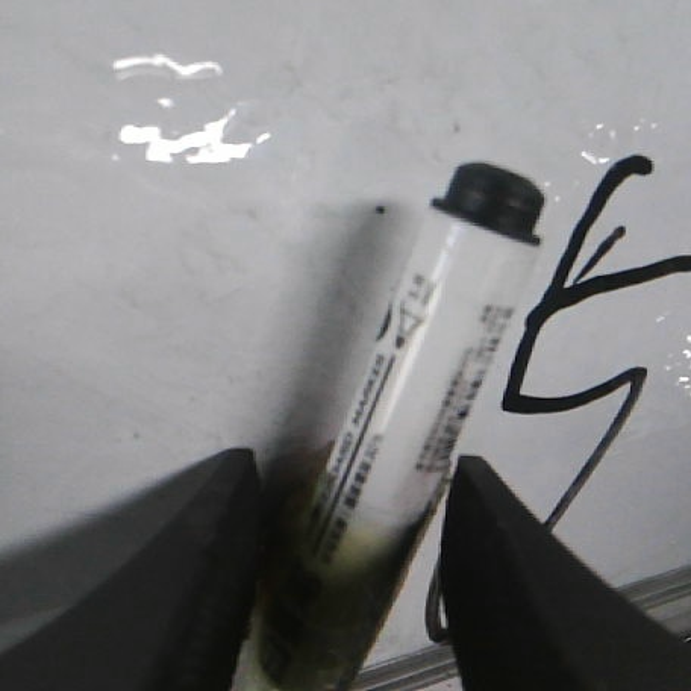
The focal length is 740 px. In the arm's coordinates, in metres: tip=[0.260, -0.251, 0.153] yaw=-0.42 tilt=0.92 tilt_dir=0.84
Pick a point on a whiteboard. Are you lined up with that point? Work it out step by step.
Whiteboard: pixel (134, 255)
Going straight down, the gripper lands at: (350, 509)
Error right in the picture ≈ -0.040 m
Error up in the picture ≈ 0.027 m
Picture right, in the arm's axes = (cos(yaw), sin(yaw)) = (cos(-0.42), sin(-0.42)) = (0.913, -0.408)
Picture up, in the arm's axes = (-sin(yaw), cos(yaw)) = (0.408, 0.913)
Move = error right · picture right + error up · picture up = -0.040 · (0.913, -0.408) + 0.027 · (0.408, 0.913) = (-0.026, 0.041) m
Goal = tip + move = (0.260, -0.251) + (-0.026, 0.041) = (0.234, -0.210) m
Distance to move = √((-0.026)² + 0.041²) = 0.049 m
Lined up (within 0.02 m)? 0.049 ≥ 0.02, so no
